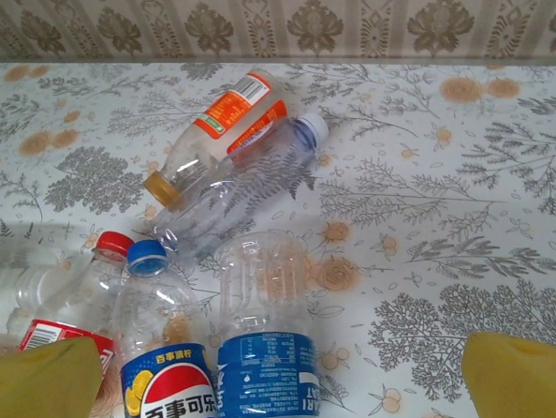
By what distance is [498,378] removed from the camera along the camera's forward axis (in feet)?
0.262

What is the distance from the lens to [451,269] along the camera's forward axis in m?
0.283

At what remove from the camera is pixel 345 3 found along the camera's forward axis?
1.352ft

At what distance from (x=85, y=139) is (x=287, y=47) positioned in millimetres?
279

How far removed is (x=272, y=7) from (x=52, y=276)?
37.2cm

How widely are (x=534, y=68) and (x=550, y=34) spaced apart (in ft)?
0.156

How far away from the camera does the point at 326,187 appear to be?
1.129ft

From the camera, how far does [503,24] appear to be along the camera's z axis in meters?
0.392

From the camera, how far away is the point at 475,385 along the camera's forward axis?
8.9 cm

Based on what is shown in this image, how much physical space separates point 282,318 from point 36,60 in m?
0.598

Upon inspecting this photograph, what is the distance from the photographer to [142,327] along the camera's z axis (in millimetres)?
294

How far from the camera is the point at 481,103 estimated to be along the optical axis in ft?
1.206

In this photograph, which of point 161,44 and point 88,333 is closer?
point 88,333

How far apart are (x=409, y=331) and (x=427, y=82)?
0.271 m

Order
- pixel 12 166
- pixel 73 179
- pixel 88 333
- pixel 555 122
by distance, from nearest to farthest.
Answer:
pixel 88 333, pixel 555 122, pixel 73 179, pixel 12 166

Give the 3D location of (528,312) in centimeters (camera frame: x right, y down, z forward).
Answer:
(17.9, 7.4, 25.8)

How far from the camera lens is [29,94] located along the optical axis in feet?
1.681

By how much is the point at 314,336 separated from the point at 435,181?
17.5 cm

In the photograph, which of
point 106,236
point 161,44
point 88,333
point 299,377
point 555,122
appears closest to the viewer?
point 299,377

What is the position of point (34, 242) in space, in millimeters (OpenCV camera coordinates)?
(-248, 34, 367)

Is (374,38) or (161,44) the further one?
(161,44)

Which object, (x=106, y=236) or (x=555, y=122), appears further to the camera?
(x=555, y=122)

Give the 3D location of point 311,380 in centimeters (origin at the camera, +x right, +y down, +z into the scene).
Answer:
(2.0, 10.2, 21.6)
